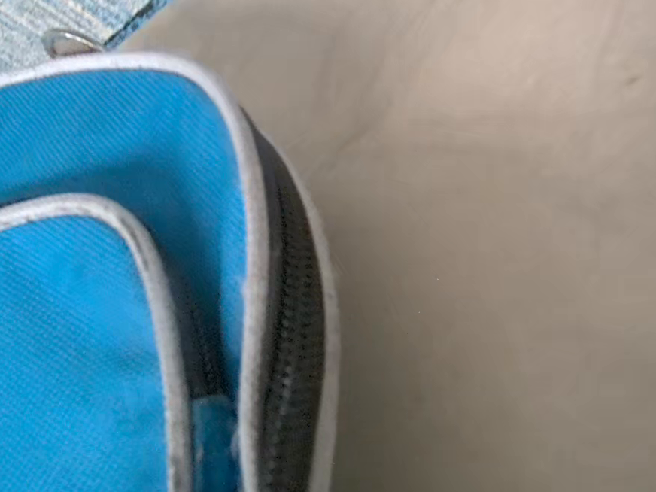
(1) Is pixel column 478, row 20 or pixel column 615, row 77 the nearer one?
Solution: I'd say pixel column 615, row 77.
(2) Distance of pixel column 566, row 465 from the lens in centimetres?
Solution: Looks like 9.9 centimeters.
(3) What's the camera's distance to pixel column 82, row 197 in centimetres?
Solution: Estimated at 11.1 centimeters.
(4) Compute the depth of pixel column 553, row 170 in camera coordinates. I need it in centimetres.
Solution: Roughly 11.5 centimeters.
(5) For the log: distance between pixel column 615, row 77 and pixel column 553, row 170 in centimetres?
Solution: About 2.1 centimeters, straight-line.
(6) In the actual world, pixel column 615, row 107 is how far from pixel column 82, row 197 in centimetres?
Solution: Straight line: 11.5 centimeters.
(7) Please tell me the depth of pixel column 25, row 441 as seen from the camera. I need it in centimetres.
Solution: Maybe 10.1 centimeters.
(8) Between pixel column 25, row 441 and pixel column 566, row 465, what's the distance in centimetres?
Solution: roughly 11.0 centimeters
